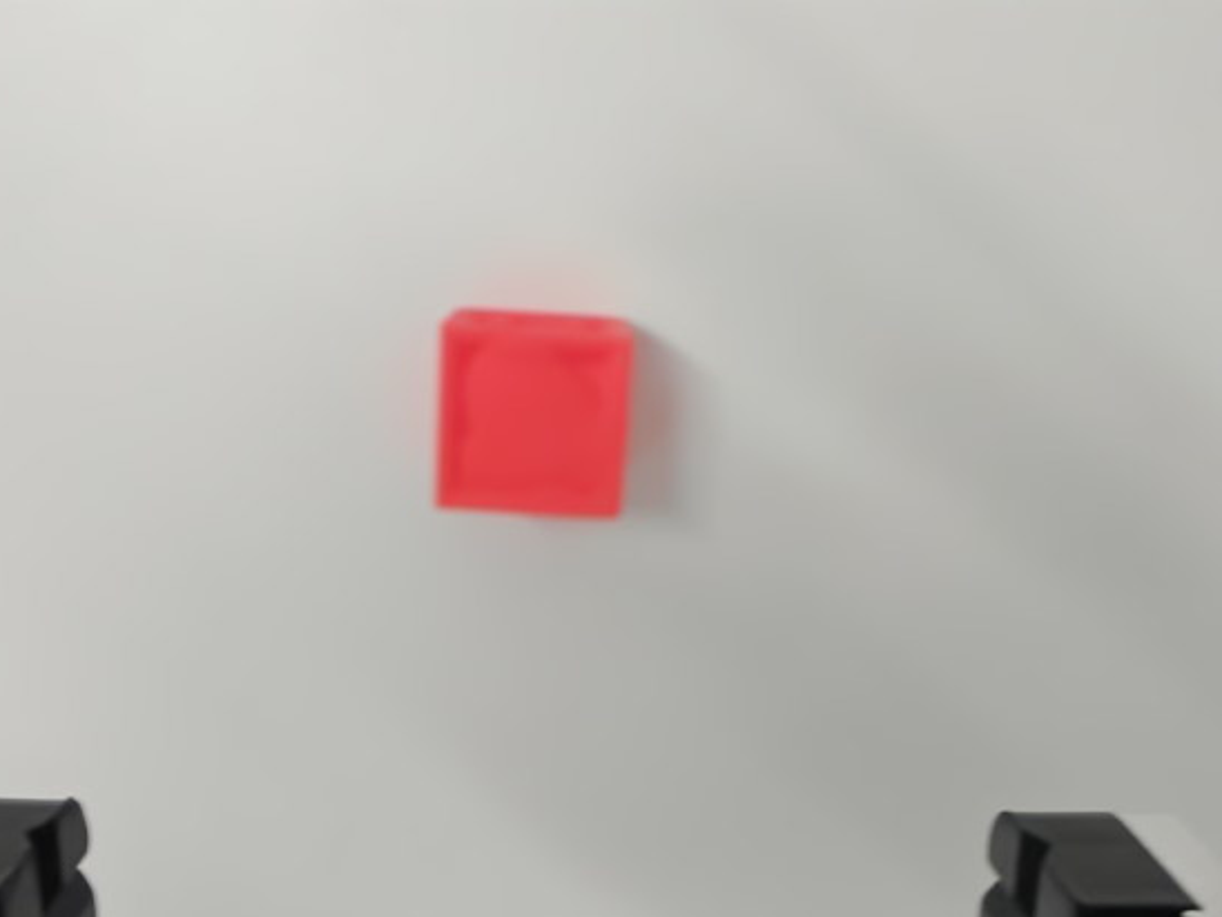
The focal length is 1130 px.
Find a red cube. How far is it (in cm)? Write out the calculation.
Position in the image: (531, 384)
Edges: (442, 408), (627, 419)
Apparent size = sqrt((627 - 442)^2 + (419 - 408)^2) = 185 px
Physical size: about 5.3 cm
Depth = focal length * physical size / apparent size = 1130 * 5.3 / 185 = 32.4 cm
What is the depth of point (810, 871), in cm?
42.2
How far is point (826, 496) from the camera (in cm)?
38.4
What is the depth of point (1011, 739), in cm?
40.9
